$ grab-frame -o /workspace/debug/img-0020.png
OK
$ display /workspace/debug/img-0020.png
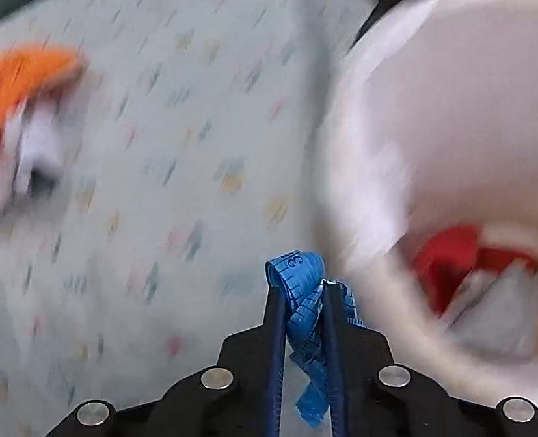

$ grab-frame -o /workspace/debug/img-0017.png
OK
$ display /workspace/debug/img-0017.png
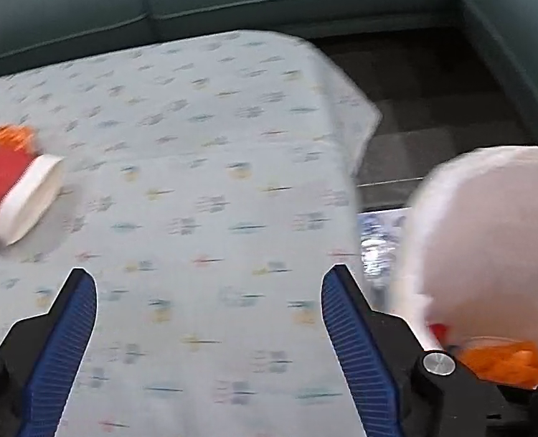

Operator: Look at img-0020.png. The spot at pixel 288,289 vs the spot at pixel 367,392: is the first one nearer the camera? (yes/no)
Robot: no
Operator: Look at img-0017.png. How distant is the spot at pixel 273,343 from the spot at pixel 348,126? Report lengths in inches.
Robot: My estimate is 13.5 inches.
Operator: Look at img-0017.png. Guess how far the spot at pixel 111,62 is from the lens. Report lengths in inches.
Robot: The spot at pixel 111,62 sits about 19.6 inches away.
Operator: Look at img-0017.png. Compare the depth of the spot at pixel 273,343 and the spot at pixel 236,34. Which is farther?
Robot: The spot at pixel 236,34 is more distant.
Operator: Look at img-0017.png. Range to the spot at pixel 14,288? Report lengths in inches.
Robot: 12.3 inches from the camera.
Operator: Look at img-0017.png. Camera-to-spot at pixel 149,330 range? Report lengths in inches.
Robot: 11.4 inches from the camera.
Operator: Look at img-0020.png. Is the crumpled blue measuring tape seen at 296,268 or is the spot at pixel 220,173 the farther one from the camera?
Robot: The spot at pixel 220,173 is farther.
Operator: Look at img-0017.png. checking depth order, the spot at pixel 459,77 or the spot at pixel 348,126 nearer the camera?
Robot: The spot at pixel 348,126 is closer.
